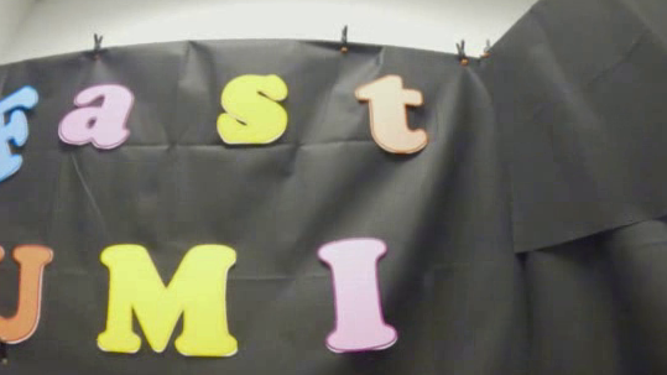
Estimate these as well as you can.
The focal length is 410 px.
**Is pixel [496, 11] more than 400 cm from where the picture was taken? Answer yes or no.**
no

**checking depth order, pixel [640, 240] or pixel [587, 208] nearer the camera? Answer in a sentence.**
The closer one is pixel [640, 240].

**In this image, which is closer: pixel [311, 99] or pixel [255, 296]? Tell me briefly.**
Pixel [255, 296].

**I want to know how far pixel [538, 261] is from the camera. Tell me briefly.**
Maybe 83.6 cm.

**Pixel [84, 183] is how far from the camera? Answer in a sentence.**
Its depth is about 91.0 cm.

**Tell me how far it is between pixel [640, 240] and pixel [255, 296]. Tell me briefly.**
About 83.6 cm, straight-line.

**Estimate the true distance between pixel [587, 208] and pixel [538, 261]. Tell me briefly.**
About 20.7 cm apart.

